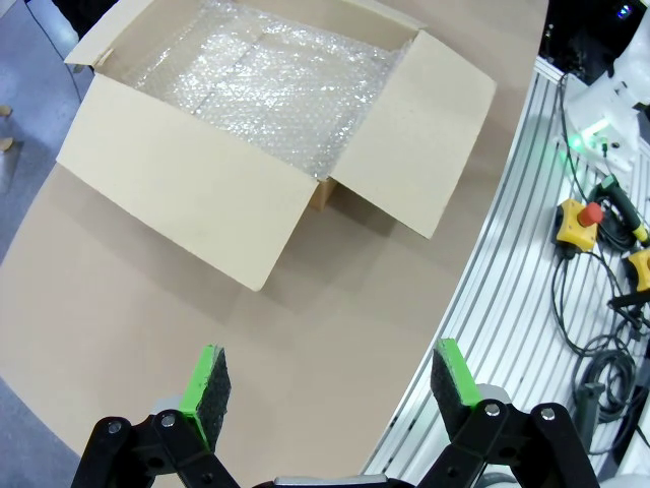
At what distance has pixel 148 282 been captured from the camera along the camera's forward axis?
1.399 ft

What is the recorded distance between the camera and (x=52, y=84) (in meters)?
1.529

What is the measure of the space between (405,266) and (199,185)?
0.853ft

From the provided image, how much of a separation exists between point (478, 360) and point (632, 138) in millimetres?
623

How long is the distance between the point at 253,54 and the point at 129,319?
411mm

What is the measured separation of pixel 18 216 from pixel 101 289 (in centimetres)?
153.0

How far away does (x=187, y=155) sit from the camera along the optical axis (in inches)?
14.46

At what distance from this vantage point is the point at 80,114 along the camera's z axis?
38.0cm

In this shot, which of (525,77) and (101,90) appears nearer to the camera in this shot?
(101,90)

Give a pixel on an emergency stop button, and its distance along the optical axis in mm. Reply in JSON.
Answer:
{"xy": [577, 224], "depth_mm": 572}

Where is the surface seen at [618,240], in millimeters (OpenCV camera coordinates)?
(635, -19, 616)

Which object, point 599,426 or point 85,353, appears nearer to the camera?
point 85,353

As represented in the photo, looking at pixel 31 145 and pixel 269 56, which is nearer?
pixel 269 56

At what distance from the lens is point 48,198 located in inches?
17.39

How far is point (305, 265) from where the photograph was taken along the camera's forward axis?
0.442m

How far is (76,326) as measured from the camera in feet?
1.334

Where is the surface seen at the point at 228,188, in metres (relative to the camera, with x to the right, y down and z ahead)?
(-0.098, -0.062, 0.364)

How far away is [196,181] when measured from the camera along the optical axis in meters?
0.367
